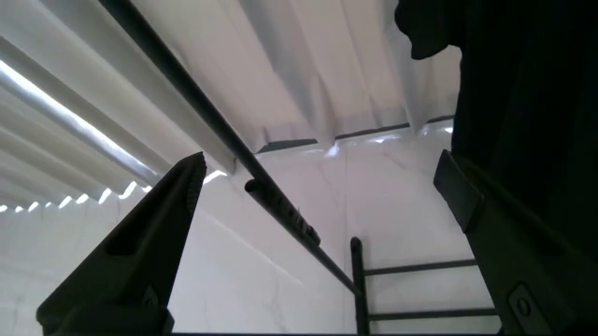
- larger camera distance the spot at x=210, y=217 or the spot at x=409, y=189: The spot at x=210, y=217.
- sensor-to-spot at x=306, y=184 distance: 138.5 cm.
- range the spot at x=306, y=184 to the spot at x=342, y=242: 32.9 cm.
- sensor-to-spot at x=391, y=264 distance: 105.9 cm.
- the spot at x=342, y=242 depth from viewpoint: 117.2 cm.
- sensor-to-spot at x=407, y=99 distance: 115.0 cm.
